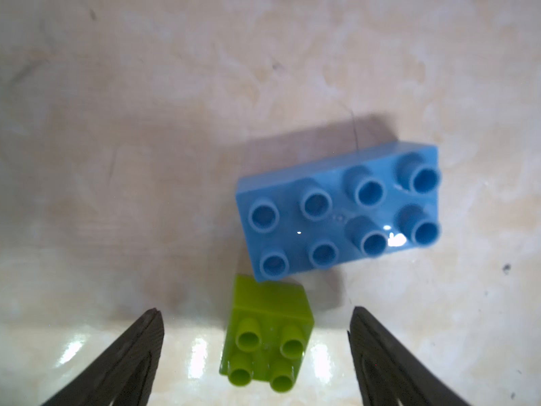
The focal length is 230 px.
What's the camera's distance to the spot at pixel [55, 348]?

~4.1 inches

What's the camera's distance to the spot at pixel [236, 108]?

~3.2 inches

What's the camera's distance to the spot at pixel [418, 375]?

~2.7 inches

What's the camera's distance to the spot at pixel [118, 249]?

~3.6 inches

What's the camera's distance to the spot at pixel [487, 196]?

~3.9 inches

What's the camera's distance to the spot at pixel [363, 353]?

~3.6 inches

